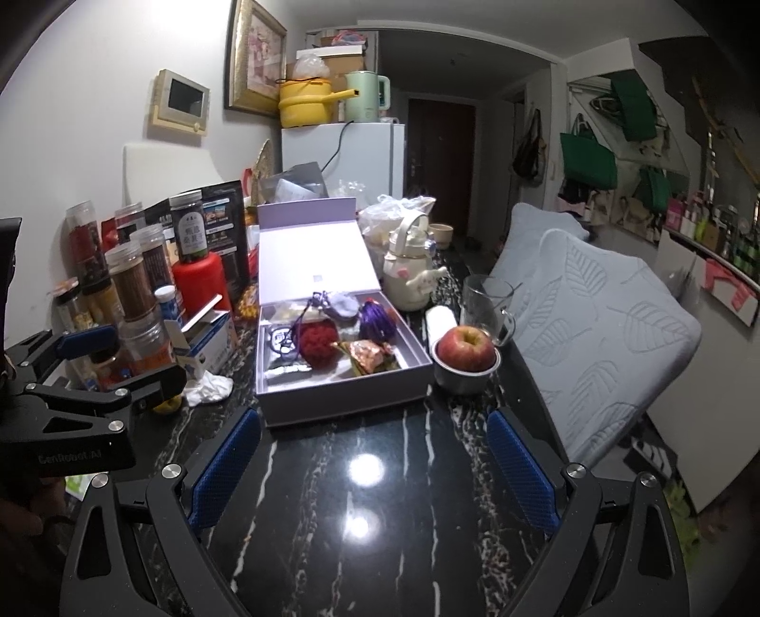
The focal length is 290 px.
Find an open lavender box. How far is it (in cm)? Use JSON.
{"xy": [342, 404], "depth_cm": 35.4}
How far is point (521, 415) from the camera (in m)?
0.357
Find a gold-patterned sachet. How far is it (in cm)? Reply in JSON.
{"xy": [366, 355], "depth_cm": 39.1}
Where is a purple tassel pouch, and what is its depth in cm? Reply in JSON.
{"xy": [375, 322], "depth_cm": 43.4}
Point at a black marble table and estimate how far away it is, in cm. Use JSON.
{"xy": [380, 522], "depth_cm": 24.0}
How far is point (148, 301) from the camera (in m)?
0.327
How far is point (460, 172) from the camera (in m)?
3.432
